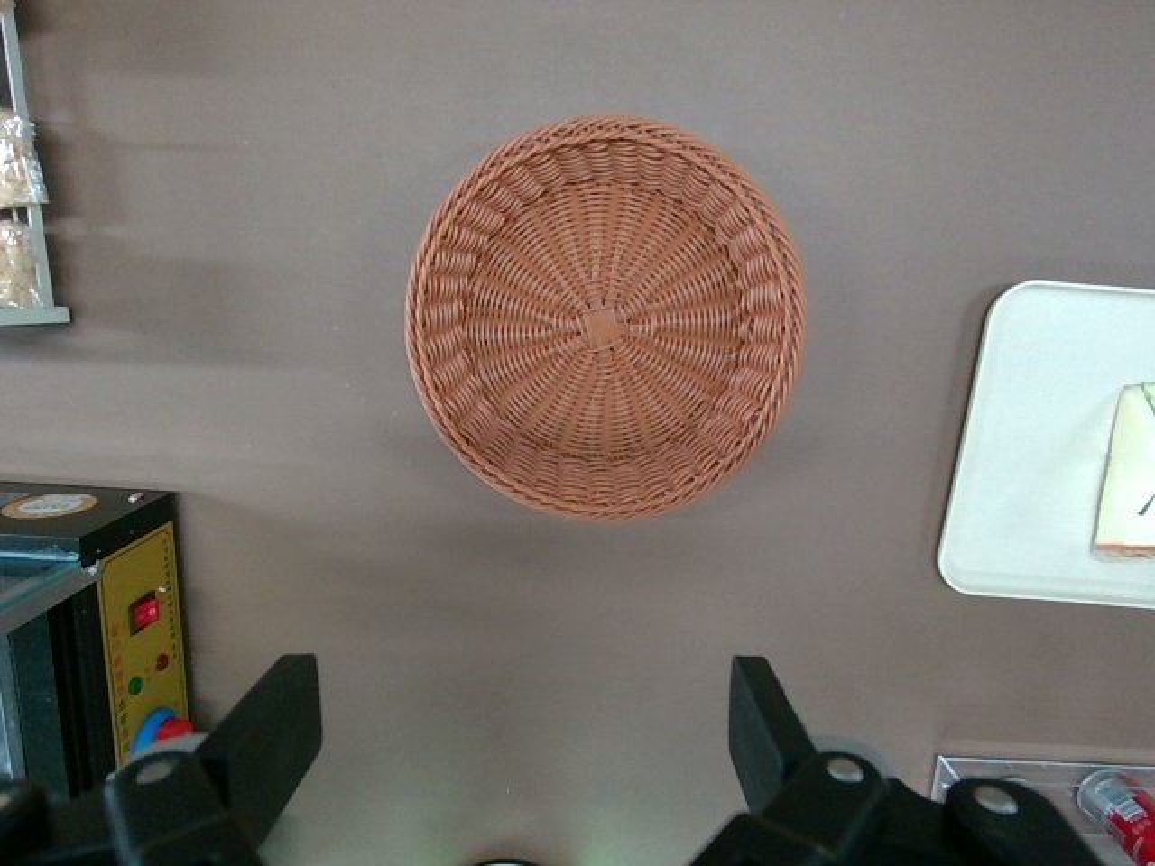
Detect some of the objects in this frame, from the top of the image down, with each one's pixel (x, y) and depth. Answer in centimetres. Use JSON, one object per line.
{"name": "round wicker basket", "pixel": [605, 316], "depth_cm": 55.5}
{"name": "white rectangular tray", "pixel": [1054, 363], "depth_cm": 56.3}
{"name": "black and yellow machine", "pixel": [92, 648], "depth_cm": 51.6}
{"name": "clear plastic tray", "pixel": [1058, 782], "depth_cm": 64.8}

